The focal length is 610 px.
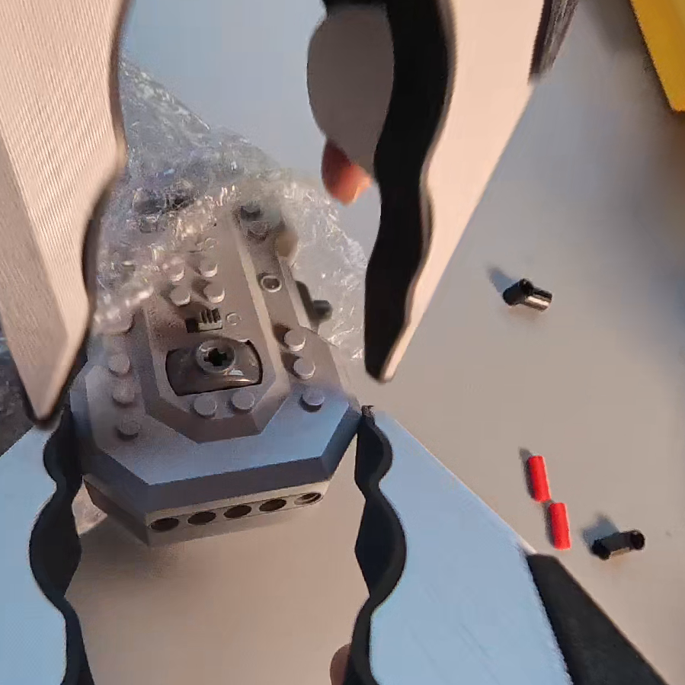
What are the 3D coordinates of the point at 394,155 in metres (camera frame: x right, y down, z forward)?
(0.007, -0.034, 0.133)

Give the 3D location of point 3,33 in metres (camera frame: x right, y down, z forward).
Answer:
(-0.044, -0.038, 0.082)

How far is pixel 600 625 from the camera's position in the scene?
0.266 ft

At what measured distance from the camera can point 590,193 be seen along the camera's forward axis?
0.982 ft

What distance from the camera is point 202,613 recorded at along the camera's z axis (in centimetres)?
16.0

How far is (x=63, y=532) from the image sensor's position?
90 mm

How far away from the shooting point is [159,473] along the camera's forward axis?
0.117 metres

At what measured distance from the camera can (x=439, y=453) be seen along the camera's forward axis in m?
0.216

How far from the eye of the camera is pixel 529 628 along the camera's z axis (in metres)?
0.079

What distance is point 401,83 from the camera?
0.430 ft

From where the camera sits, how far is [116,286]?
13.3 centimetres
